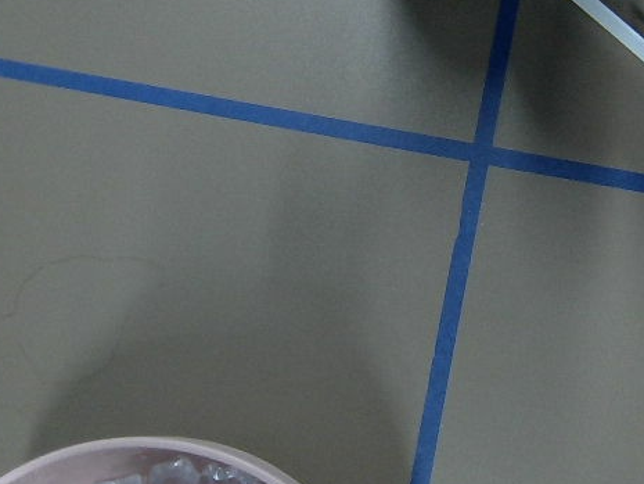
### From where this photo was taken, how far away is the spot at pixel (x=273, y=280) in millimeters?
345

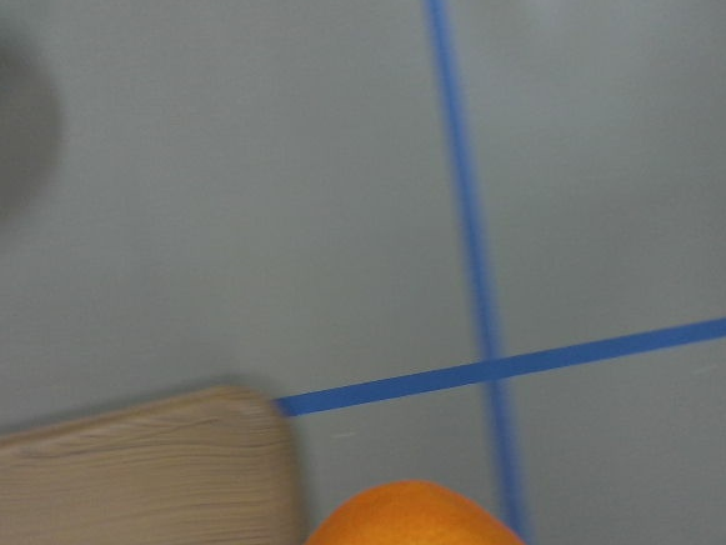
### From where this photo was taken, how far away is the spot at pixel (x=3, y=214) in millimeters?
298

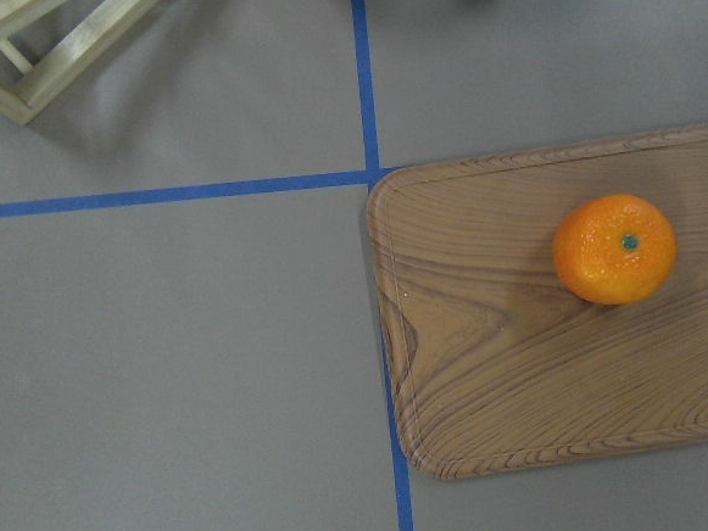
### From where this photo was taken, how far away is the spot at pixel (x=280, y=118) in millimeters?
421

